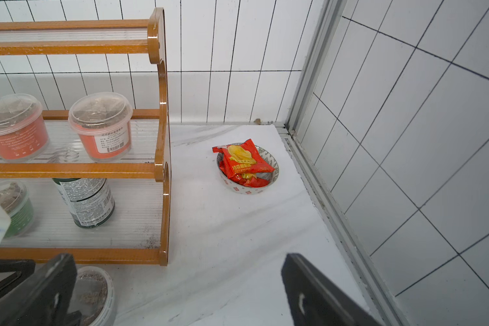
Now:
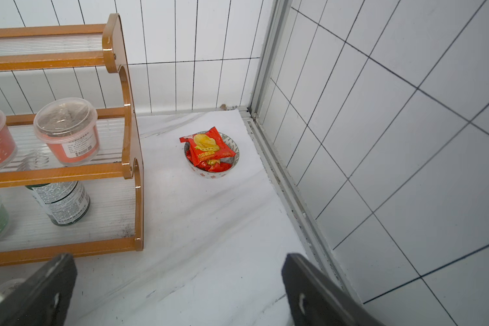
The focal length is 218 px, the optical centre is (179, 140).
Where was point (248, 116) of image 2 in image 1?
[286, 133]
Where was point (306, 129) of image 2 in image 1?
[358, 148]
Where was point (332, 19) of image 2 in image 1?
[396, 25]
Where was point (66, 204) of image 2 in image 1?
[91, 204]
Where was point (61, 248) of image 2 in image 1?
[80, 251]
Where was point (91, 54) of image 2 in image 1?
[134, 42]
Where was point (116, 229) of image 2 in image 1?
[140, 238]
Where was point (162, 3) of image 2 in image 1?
[202, 11]
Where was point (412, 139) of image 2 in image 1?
out of view
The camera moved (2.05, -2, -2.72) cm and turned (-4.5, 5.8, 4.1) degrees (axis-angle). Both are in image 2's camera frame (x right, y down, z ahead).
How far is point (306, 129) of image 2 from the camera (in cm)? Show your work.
Match in image 1: (358, 148)
Lens distortion: small
Without the rotation = (358, 148) rotated by (4.5, -5.8, -4.1) degrees = (324, 120)
Shift in x = 324 - 306 = 18 px
Pixels from centre = 324 - 179 = 145 px
Depth = (focal length * move right - pixels from centre * move ahead) / shift = (218 * 2.05 - 145 * (-2.72)) / 18 = (446.9 - (-394.4)) / 18 = 841.3 / 18 = 46.7 cm
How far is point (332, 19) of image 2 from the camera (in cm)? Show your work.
Match in image 1: (396, 25)
Lens distortion: small, but non-square pixels can throw off triangulation
Estimated depth ≈ 37.8 cm
